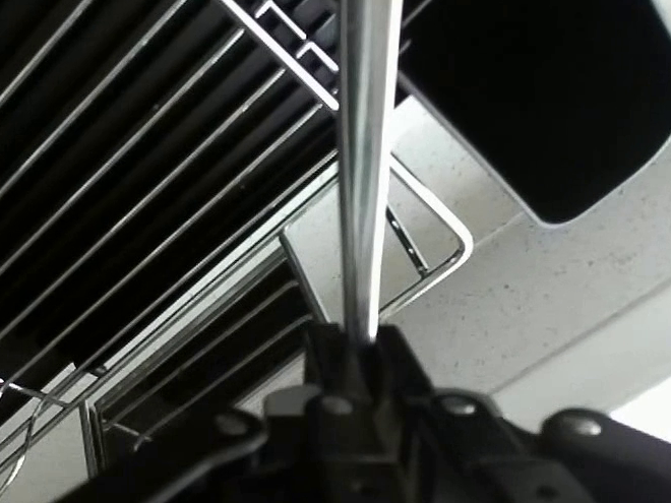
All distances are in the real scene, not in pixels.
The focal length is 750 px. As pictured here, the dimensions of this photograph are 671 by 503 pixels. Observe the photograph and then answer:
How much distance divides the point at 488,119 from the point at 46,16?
0.516ft

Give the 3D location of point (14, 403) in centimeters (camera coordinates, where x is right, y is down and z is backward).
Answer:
(-17.1, 8.2, -37.6)

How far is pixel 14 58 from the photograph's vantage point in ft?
0.866

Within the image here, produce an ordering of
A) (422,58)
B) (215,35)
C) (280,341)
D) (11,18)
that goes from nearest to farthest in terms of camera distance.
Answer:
(422,58), (11,18), (215,35), (280,341)

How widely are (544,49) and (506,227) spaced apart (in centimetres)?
34.5

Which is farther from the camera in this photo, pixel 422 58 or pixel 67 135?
pixel 67 135

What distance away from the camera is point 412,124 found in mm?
470

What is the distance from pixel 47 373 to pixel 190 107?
16.7cm

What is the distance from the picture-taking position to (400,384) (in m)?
0.142

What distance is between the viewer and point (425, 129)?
0.476m

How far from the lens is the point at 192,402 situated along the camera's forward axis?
420 millimetres

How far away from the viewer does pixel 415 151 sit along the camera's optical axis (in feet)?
1.586

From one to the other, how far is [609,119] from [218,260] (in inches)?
7.25

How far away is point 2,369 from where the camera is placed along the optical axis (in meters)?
0.358

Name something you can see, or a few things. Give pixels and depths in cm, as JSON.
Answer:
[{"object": "dark utensil holder", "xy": [561, 117], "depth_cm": 23.1}, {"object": "spoon", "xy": [369, 128], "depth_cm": 14.3}]

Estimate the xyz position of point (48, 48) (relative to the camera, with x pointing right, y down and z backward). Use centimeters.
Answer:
(-10.5, -7.5, -26.6)

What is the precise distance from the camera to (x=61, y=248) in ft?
1.066

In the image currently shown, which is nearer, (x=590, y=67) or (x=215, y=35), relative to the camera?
(x=590, y=67)
